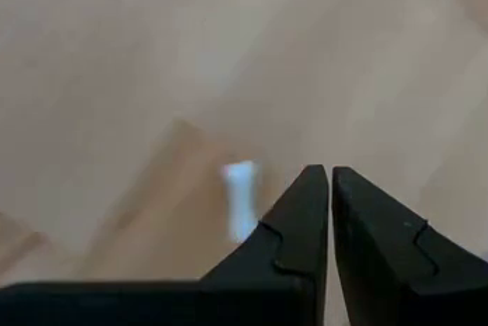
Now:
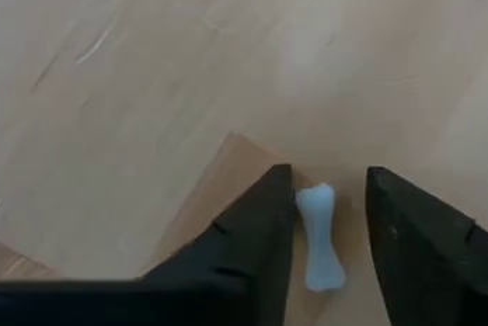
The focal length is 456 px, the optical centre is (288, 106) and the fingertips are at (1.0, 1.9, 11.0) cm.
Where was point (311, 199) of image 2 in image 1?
[235, 173]
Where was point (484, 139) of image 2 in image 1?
[363, 130]
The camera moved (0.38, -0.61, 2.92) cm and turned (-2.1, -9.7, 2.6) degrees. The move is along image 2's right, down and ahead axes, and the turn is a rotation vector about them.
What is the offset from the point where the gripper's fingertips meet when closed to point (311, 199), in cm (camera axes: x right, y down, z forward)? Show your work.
In image 1: (235, 173)
Lens distortion: small
With the camera's turn undone = (235, 173) rotated by (2.1, 9.7, -2.6) degrees = (315, 156)
Shift in y = 156 - 199 = -43 px
Pixels from centre = 156 - 106 = 50 px
Depth = (focal length * move down - pixels from centre * move ahead) / shift = (456 * (-0.61) - 50 * 2.92) / (-43) = (-278.16 - 146) / (-43) = -424.16 / (-43) = 9.9 cm
Right of the camera = (x - centre x) * depth / focal length = (311 - 288) * 9.9 / 456 = 0.5 cm
Down from the camera = (y - centre y) * depth / focal length = (199 - 106) * 9.9 / 456 = 2.0 cm
Offset = (right, down, depth) - fingertips = (0.5, 2.0, 9.9) - (1.0, 1.9, 11.0) = (-0.5, 0.1, -1.1) cm
Between the fingers? yes
